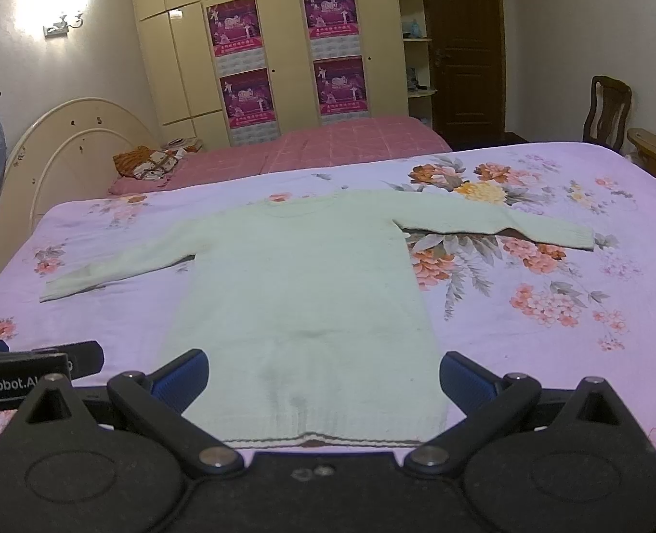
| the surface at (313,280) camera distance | 21 inches. |
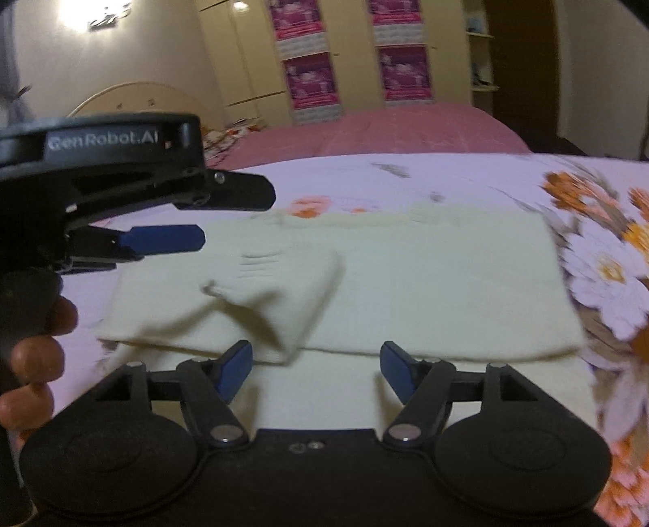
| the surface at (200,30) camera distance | 70 inches. |
